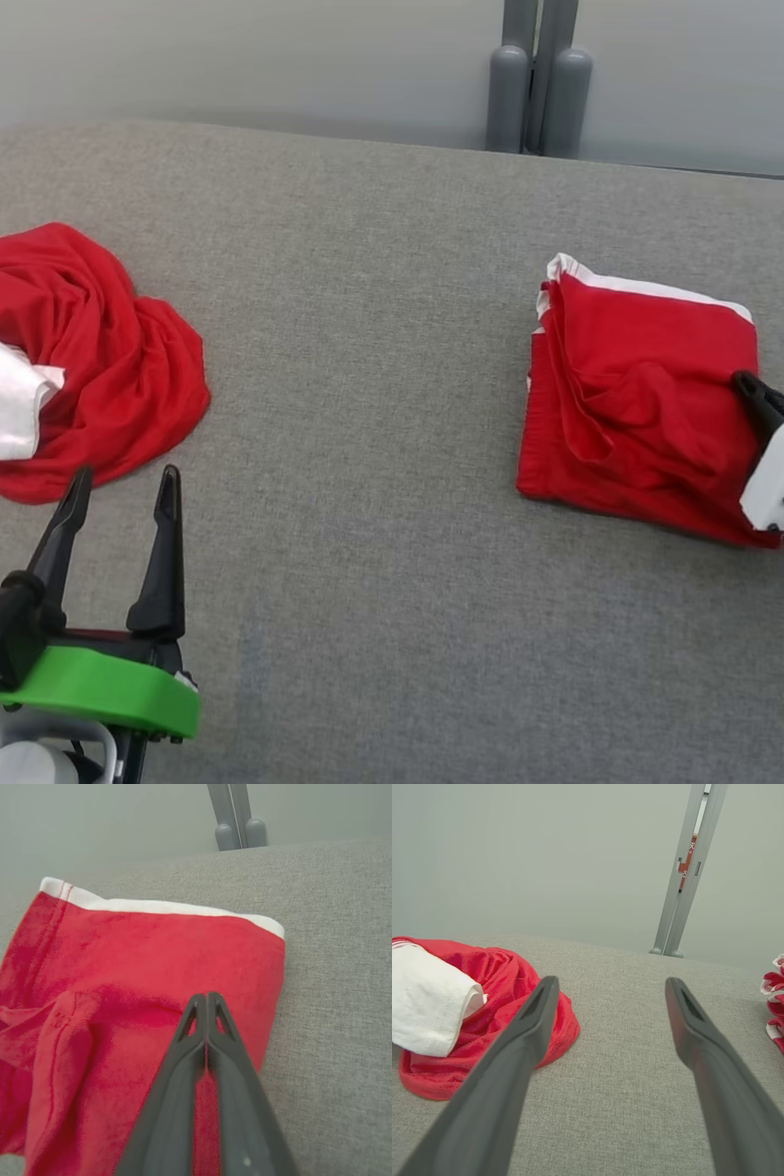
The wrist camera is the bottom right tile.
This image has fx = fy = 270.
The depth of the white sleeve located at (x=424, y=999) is 20.8 cm.
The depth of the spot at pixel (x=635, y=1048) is 27.0 cm.
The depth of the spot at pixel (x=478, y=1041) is 22.4 cm.
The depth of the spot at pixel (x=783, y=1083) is 24.7 cm.
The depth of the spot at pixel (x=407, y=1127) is 19.8 cm.
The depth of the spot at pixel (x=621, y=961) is 43.0 cm.
